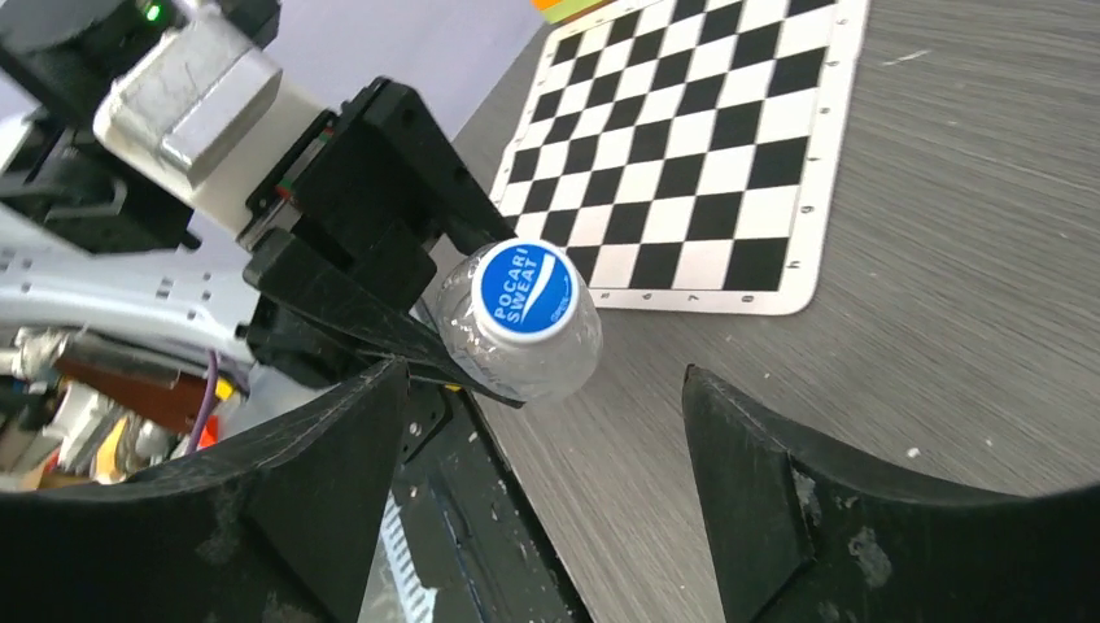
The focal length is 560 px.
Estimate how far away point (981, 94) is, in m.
0.30
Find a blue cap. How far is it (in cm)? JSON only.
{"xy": [524, 275], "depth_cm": 15.4}
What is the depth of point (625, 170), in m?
0.46
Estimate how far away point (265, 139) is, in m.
0.20
